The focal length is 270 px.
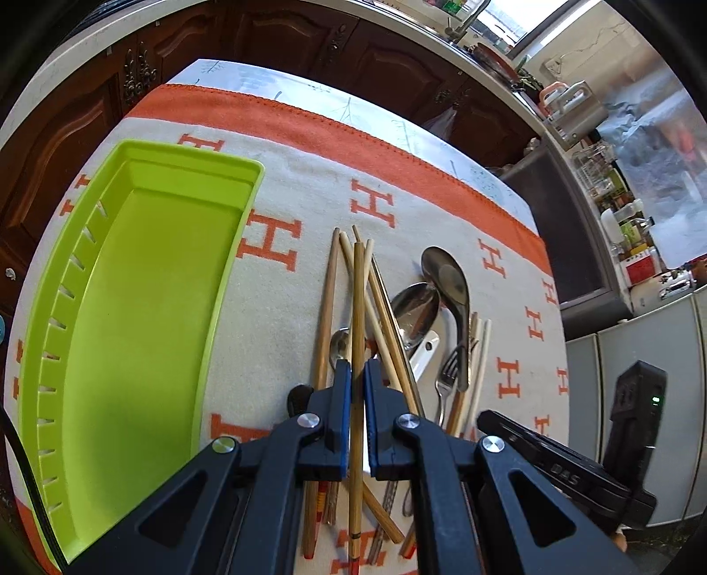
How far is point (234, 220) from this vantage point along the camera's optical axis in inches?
7.11

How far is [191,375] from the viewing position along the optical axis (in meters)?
0.139

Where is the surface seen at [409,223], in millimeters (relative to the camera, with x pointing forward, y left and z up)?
(262, -58, 77)

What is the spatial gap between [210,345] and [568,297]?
823mm

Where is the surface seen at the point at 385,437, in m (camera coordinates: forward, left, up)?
(0.074, -0.010, -0.041)

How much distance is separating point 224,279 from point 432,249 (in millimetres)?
172

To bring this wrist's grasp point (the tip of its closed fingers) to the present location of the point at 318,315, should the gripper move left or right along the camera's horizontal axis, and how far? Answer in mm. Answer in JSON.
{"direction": "left", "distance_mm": 23}

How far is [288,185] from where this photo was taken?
21.4cm

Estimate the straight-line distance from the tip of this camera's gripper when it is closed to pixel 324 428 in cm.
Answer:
5.4

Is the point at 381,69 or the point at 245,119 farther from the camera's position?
the point at 381,69

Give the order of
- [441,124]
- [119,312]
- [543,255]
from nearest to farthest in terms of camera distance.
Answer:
[119,312] → [543,255] → [441,124]

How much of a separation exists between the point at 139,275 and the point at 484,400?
30.9 centimetres

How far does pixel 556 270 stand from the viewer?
632 mm

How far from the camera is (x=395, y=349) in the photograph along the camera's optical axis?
190mm

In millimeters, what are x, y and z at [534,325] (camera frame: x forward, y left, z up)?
(318, -255, -36)

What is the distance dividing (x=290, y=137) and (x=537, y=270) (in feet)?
1.350

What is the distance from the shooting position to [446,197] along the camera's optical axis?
30.8 cm

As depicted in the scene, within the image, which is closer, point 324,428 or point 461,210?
point 324,428

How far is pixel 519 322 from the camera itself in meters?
0.299

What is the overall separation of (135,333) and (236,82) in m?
0.313

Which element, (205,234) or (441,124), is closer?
(205,234)

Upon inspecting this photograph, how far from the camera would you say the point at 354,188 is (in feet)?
0.802

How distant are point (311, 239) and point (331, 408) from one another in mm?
149

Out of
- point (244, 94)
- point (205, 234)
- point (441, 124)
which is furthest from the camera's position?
point (441, 124)

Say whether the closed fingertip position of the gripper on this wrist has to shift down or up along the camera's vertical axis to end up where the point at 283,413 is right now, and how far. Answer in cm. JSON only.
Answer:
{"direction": "down", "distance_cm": 3.7}

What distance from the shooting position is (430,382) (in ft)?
0.696

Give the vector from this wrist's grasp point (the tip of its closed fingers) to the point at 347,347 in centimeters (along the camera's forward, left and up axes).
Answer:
(4.4, 0.3, 0.4)
